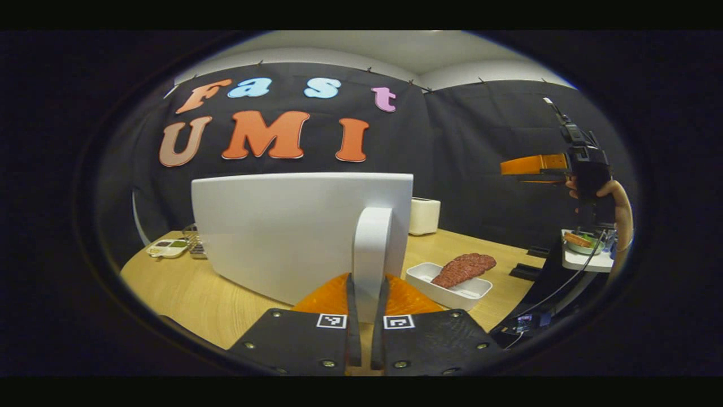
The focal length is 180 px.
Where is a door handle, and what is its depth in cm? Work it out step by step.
Pixel: (370, 249)
Edge pixels: (352, 262), (384, 266)
Size in the image = √((384 - 352)² + (266 - 262)²) = 32 px
True size ≈ 2.2 cm
Depth = focal length · true size / size in the image = 180 · 2.2 / 32 = 12.4 cm
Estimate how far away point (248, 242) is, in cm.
16.7
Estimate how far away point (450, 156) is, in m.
1.036
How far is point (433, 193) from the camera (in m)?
1.031
